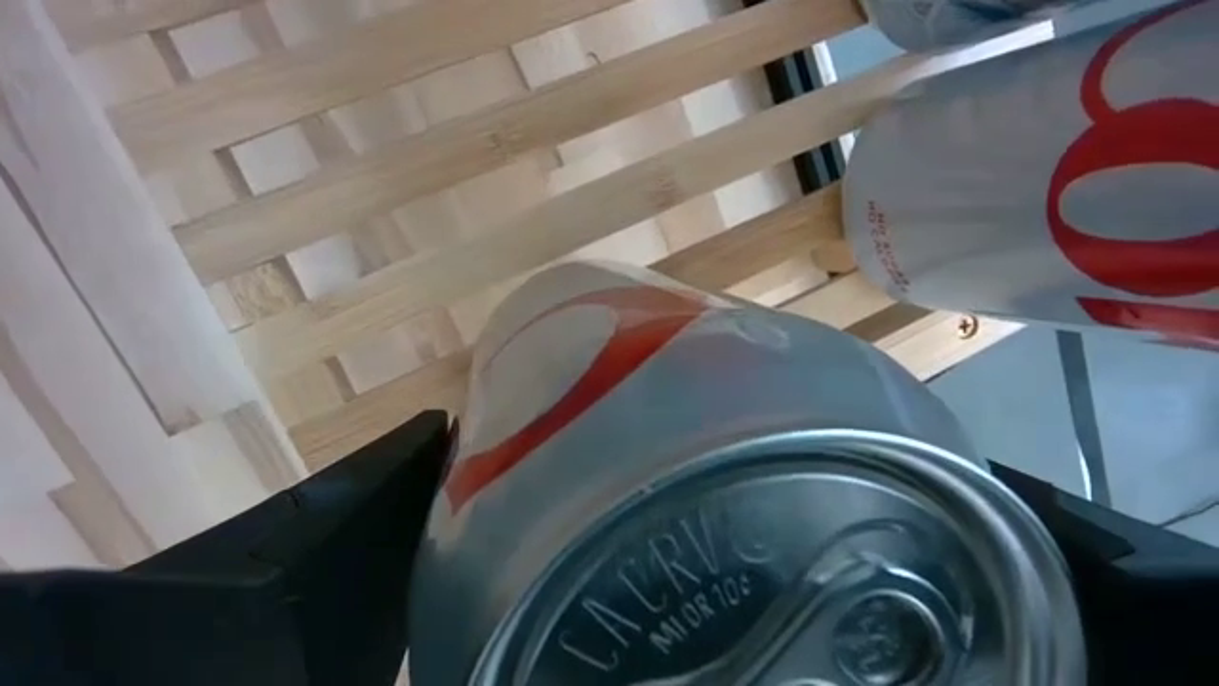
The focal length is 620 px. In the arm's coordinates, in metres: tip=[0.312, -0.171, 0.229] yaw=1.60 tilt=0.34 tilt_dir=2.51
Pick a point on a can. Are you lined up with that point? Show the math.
Can: at (724, 439)
Where the gripper would land: (665, 442)
Error right in the picture: about -0.009 m (as if seen from straight overhead; perspective puts the point's pixel right of the landing spot)
Error up in the picture: about 0.013 m
Picture right, in the arm's axes = (cos(yaw), sin(yaw)) = (cos(1.60), sin(1.60)) = (-0.029, 1.000)
Picture up, in the arm's axes = (-sin(yaw), cos(yaw)) = (-1.000, -0.029)
Move = error right * picture right + error up * picture up = -0.009 * (-0.029, 1.000) + 0.013 * (-1.000, -0.029) = (-0.013, -0.009) m
New position = tip + move = (0.312, -0.171) + (-0.013, -0.009) = (0.299, -0.180) m
Distance to move = sqrt((-0.013)^2 + (-0.009)^2) = 0.016 m
Lined up (within 0.02 m)? 0.016 < 0.02, so yes
